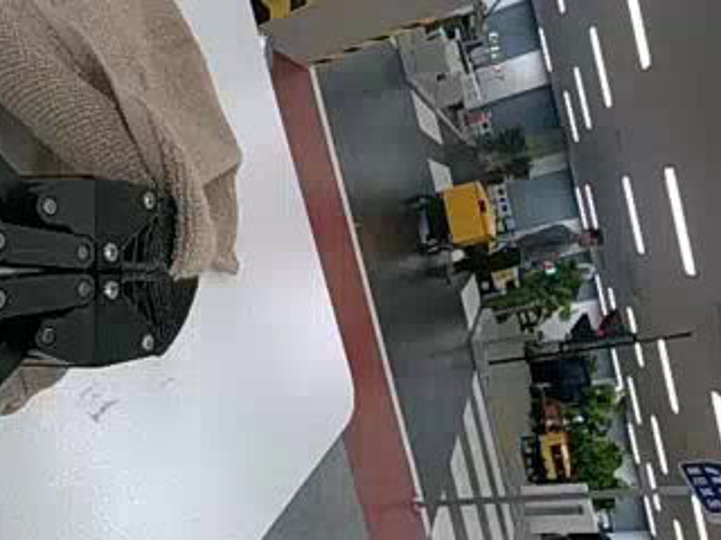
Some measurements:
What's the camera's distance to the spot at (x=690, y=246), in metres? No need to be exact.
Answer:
~5.49 m
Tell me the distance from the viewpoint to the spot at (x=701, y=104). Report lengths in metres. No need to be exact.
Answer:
~4.35 m
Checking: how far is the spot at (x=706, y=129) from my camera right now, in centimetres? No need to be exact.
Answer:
~436 cm
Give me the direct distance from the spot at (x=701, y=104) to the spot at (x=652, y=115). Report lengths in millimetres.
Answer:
~1664 mm
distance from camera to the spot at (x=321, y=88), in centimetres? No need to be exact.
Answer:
~324 cm
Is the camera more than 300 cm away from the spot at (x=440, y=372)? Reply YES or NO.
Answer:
YES
